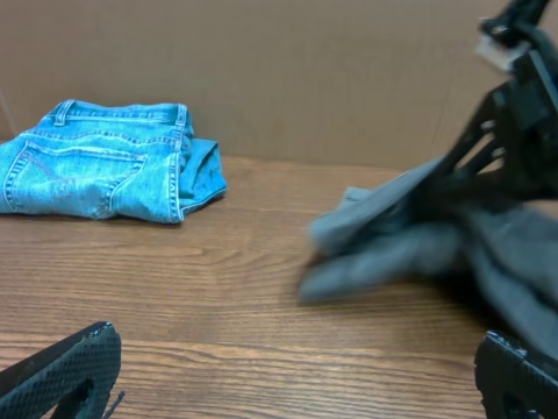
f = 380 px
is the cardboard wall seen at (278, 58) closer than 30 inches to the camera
Yes

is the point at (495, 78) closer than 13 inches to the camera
No

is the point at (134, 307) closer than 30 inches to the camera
Yes

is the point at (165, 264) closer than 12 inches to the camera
No

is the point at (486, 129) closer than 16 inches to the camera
Yes

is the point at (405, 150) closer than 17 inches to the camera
No

